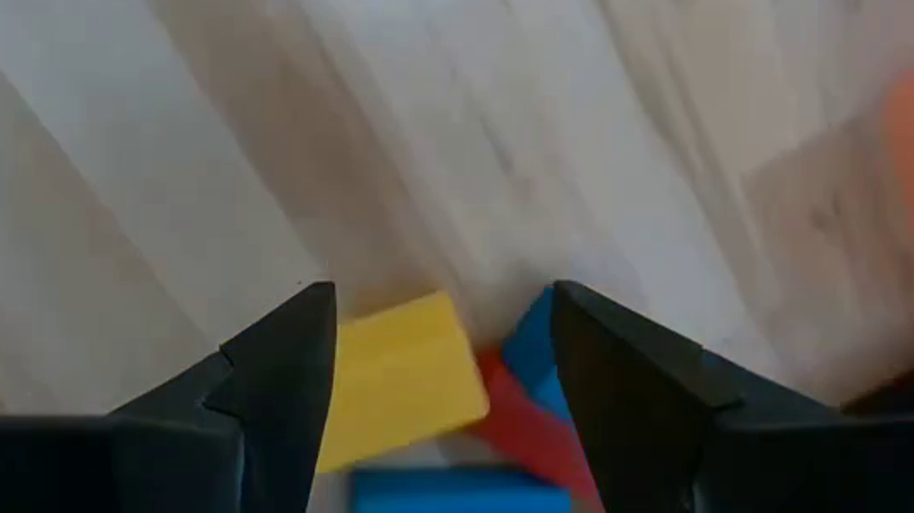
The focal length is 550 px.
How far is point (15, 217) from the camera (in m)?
0.157
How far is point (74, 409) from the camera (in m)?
0.175
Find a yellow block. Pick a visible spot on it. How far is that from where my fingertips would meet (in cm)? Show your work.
Where the fingertips would meet: at (442, 306), depth ≈ 10.9 cm
Yellow block: at (409, 394), depth ≈ 15.2 cm
Ahead = object depth − fingertip depth = 15.2 − 10.9 = 4.3 cm
Right of the fingertips ≈ -0.5 cm
Down from the fingertips ≈ 3.2 cm
Total distance = √(ahead² + right² + down²) = √(4.3² + (-0.5)² + 3.2²) = 5.4 cm
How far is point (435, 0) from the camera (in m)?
0.151
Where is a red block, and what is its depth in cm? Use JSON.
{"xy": [537, 439], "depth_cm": 17.2}
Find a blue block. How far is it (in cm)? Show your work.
Pixel: (436, 481)
Opposite edges: (352, 491), (564, 491)
Size in the image = 564 − 352 = 212 px
Physical size ≈ 7.2 cm
Depth = focal length × physical size ÷ size in the image = 550 × 7.2 ÷ 212 = 18.7 cm
